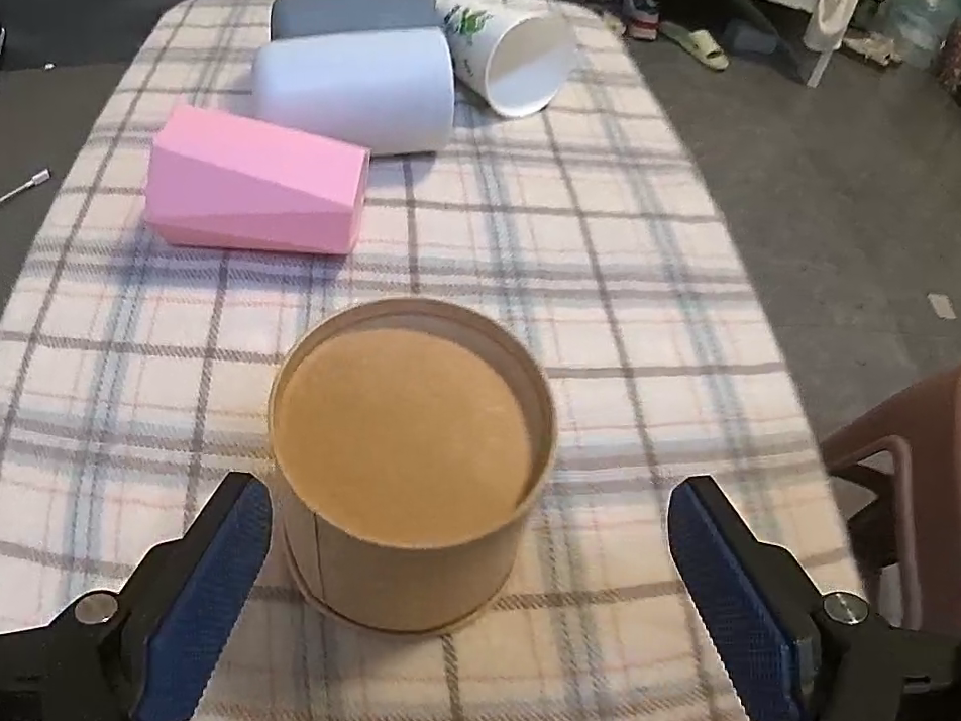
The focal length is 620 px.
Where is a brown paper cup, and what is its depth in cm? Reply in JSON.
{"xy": [408, 472], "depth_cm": 14.8}
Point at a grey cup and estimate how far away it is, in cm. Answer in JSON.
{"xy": [355, 9], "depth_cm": 33.4}
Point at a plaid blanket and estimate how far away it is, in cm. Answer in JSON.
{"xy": [572, 275], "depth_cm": 31.2}
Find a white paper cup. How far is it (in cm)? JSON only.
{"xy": [517, 53], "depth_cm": 36.2}
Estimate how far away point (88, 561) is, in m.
0.190
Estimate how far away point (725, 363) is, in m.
0.289
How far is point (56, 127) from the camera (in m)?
0.643
